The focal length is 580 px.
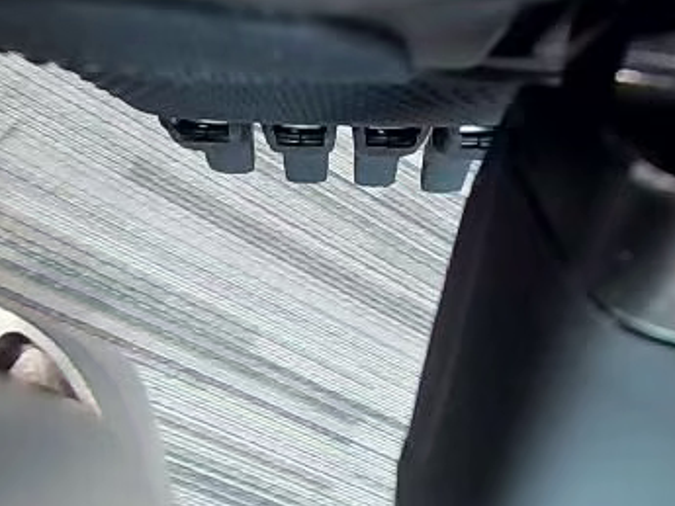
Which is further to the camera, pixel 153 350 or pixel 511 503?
pixel 153 350

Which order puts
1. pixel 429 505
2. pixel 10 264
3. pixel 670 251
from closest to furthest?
pixel 670 251 < pixel 429 505 < pixel 10 264

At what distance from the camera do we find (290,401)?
57.8 centimetres

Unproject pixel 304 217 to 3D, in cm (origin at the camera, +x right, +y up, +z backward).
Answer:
(-3.5, 3.6, -60.3)

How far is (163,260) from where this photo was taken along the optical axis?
1.824 ft

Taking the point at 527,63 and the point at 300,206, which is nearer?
the point at 527,63

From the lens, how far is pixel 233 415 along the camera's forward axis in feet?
1.840

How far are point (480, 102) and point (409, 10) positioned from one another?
0.058 ft

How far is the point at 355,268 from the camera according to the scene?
0.614m

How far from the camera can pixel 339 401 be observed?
0.593m

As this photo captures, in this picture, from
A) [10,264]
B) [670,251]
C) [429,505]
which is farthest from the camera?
[10,264]

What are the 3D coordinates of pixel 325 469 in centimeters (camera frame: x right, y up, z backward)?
(-1.2, -21.9, -58.2)

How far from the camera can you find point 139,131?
563mm

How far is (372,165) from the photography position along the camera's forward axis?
0.438ft

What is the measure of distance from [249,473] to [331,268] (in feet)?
0.708

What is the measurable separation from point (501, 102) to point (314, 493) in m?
0.577

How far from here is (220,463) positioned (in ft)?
1.813

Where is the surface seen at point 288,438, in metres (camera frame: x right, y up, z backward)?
(-0.049, -0.184, -0.574)

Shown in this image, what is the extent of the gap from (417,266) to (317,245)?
4.54 inches

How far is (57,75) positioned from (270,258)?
0.845 feet

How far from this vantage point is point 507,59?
0.052 meters

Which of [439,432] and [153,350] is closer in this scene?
[439,432]

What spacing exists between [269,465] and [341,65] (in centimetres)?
56.3
